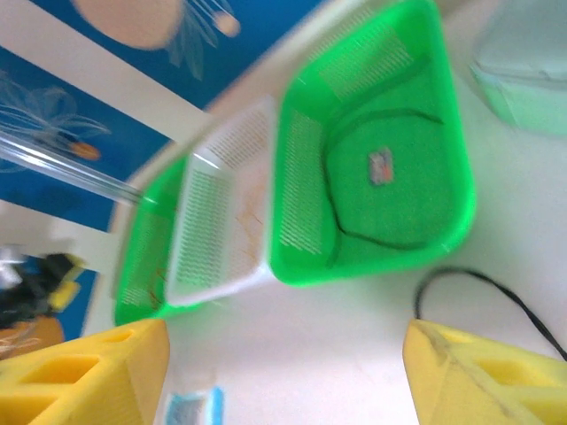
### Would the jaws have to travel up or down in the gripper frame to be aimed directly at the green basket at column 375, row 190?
down

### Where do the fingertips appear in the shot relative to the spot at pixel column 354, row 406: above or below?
above

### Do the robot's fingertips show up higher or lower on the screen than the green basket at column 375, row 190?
lower

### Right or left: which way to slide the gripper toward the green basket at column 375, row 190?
right

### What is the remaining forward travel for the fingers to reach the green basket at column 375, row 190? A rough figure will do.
39 centimetres

